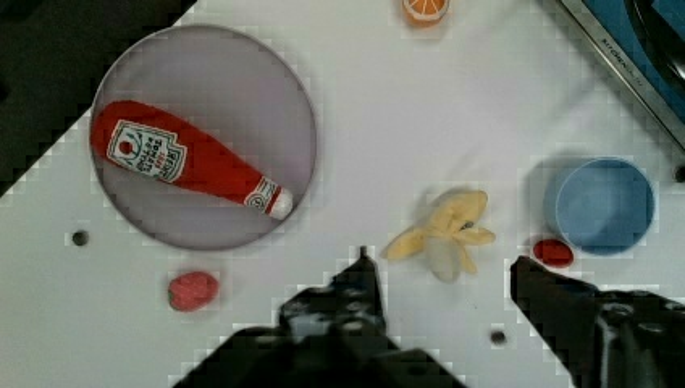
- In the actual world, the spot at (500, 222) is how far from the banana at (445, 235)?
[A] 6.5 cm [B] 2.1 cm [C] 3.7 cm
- A
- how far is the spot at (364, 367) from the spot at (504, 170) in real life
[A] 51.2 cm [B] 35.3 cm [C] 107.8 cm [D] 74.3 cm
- A
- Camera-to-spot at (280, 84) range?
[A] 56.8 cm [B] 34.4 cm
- A
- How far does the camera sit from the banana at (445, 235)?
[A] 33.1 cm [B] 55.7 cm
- B
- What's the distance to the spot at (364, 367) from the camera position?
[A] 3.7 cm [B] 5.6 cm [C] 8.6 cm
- C
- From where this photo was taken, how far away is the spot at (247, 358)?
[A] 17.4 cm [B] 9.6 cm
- B
